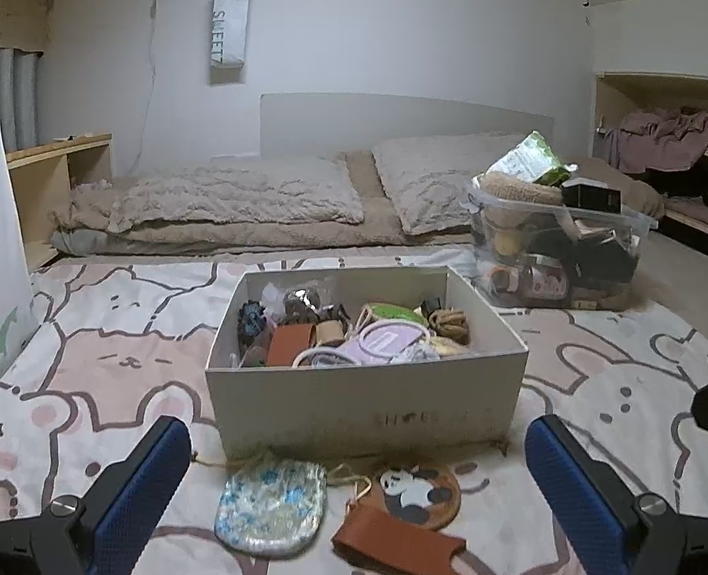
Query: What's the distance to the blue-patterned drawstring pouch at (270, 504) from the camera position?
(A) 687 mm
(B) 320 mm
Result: (B) 320 mm
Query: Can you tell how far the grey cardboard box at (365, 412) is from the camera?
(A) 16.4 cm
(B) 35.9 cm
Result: (B) 35.9 cm
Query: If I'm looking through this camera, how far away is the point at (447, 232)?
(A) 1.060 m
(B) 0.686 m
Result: (A) 1.060 m
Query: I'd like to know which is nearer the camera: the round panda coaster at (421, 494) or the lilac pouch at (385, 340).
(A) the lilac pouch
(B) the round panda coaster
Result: (B) the round panda coaster
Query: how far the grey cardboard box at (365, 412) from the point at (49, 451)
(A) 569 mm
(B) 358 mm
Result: (B) 358 mm
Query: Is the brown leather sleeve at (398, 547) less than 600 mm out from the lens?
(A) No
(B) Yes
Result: (B) Yes
